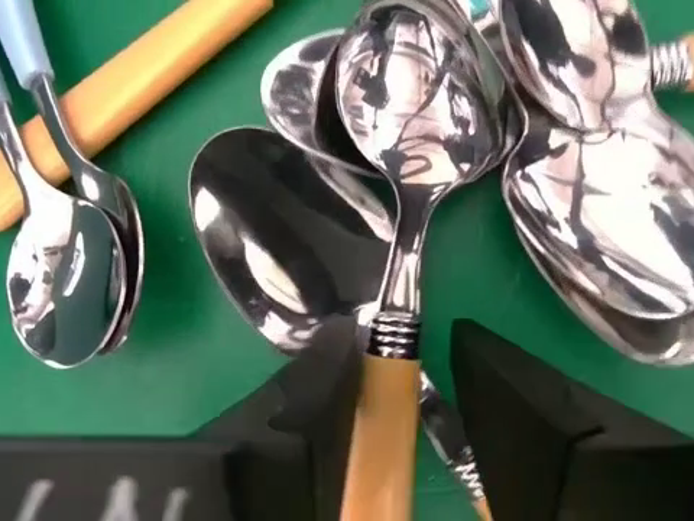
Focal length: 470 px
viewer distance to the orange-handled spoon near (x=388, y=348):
9.6 centimetres
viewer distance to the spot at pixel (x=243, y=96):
12.1 centimetres
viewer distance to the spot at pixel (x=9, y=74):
12.7 centimetres
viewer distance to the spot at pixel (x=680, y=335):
8.9 centimetres
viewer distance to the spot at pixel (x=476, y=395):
9.1 centimetres
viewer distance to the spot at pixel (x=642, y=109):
9.3 centimetres
